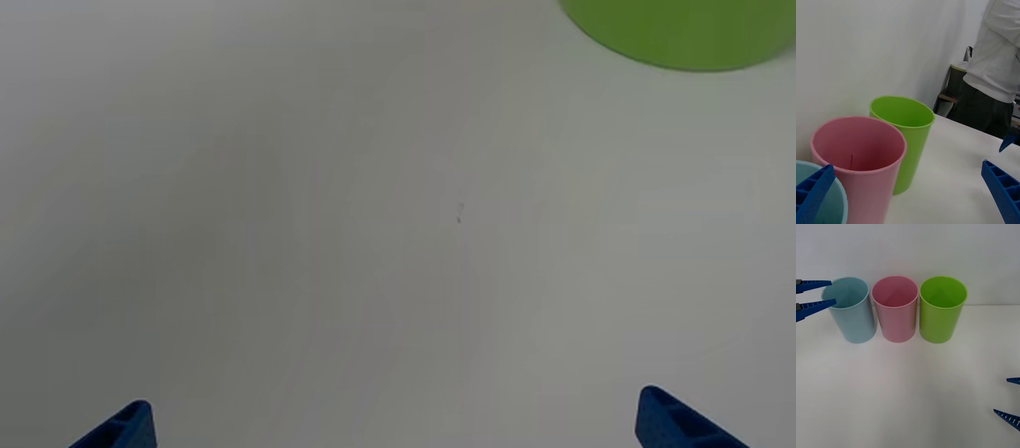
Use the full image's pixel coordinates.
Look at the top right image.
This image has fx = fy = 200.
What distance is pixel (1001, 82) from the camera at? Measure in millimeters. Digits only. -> 1038
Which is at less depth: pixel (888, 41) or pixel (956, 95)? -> pixel (888, 41)
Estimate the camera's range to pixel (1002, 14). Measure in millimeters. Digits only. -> 910
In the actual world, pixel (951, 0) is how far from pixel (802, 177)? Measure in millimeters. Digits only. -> 1157
